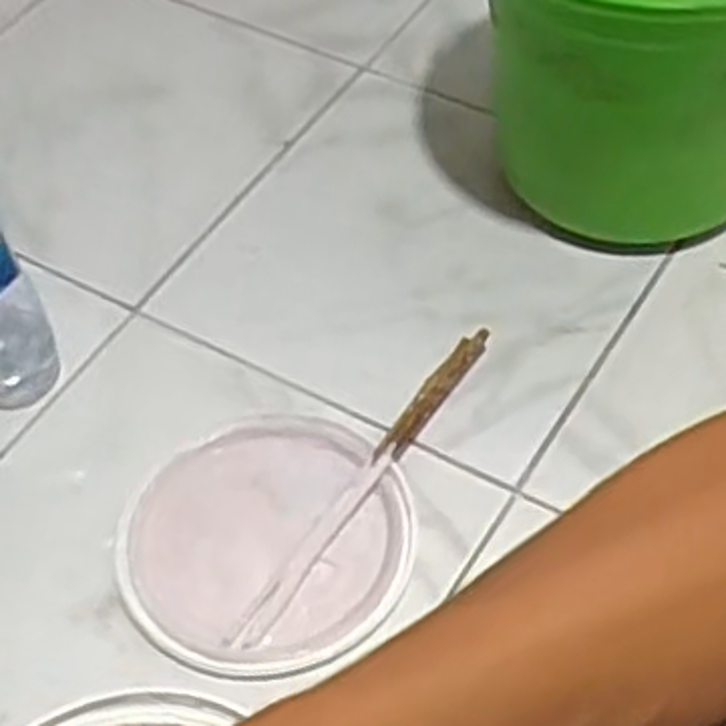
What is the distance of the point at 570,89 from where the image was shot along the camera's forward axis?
2.412 feet

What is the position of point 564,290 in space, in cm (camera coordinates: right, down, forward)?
(14.1, -5.0, 83.5)

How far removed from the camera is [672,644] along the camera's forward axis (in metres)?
0.296

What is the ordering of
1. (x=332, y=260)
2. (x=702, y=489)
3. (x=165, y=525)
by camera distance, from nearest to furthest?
(x=702, y=489) < (x=165, y=525) < (x=332, y=260)

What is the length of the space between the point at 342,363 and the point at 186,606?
214 mm

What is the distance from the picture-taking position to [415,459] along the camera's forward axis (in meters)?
0.742

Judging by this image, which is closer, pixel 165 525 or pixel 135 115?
pixel 165 525

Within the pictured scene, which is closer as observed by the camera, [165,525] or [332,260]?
[165,525]

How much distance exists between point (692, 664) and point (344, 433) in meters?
0.474

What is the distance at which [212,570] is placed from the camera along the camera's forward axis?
69.2cm

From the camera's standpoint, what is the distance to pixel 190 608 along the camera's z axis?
2.222 ft

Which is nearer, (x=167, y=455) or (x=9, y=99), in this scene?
(x=167, y=455)

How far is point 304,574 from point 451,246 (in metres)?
0.291

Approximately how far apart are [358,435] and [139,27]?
17.33 inches

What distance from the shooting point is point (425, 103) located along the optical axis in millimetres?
988

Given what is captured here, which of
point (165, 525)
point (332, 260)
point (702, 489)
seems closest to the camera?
point (702, 489)

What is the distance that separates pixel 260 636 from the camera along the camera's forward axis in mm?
674

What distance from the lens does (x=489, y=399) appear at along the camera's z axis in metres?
0.767

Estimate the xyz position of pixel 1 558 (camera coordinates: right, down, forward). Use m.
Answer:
(-0.224, 0.121, 0.731)

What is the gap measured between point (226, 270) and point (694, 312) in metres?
0.331

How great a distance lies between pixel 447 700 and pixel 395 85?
777mm

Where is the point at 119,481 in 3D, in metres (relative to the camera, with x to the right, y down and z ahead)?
(-0.155, 0.076, 0.756)

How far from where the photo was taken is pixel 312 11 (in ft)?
3.623
